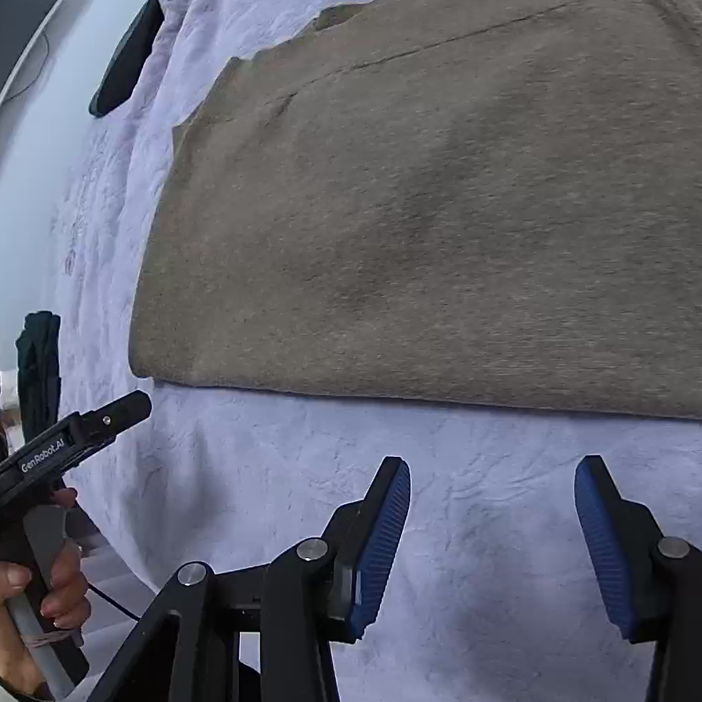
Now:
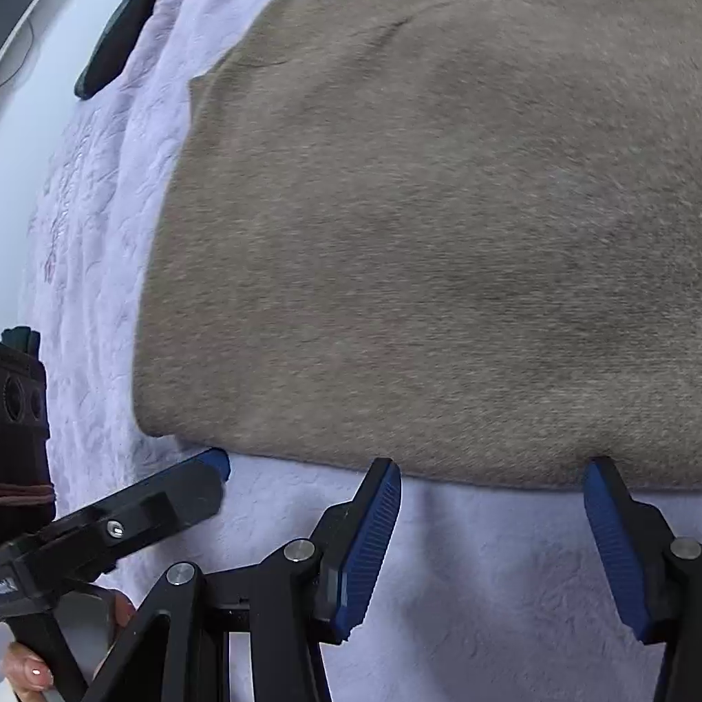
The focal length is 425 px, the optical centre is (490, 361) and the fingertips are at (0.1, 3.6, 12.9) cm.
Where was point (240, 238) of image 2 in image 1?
[197, 246]
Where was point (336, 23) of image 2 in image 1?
[260, 91]
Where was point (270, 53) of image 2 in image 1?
[222, 112]
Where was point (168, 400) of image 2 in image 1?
[151, 351]
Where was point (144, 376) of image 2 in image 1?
[137, 335]
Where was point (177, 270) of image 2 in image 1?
[160, 267]
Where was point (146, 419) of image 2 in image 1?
[136, 365]
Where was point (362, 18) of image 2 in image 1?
[274, 88]
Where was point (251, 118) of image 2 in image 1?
[208, 163]
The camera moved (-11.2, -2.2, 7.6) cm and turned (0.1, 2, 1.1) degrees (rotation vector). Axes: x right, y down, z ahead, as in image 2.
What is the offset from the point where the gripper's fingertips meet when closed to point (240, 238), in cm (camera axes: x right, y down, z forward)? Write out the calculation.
Same point in image 1: (197, 246)
Lens distortion: too large to triangulate
Depth ≈ 17.4 cm
Right of the camera ≈ -12.1 cm
Down from the camera ≈ -5.9 cm
From the fingertips = (right, down, depth) − fingertips = (-12.1, -5.9, 17.4) − (0.1, 3.6, 12.9) = (-12.2, -9.5, 4.5) cm
Is that point where the fingertips would close? no
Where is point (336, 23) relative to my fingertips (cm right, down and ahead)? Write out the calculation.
Same point in image 1: (260, 91)
Lens distortion: too large to triangulate
Depth ≈ 17.4 cm
Right of the camera ≈ -8.9 cm
Down from the camera ≈ -19.5 cm
From the fingertips = (right, down, depth) − fingertips = (-8.9, -19.5, 17.4) − (0.1, 3.6, 12.9) = (-9.0, -23.1, 4.5) cm
Is that point where the fingertips would close? no
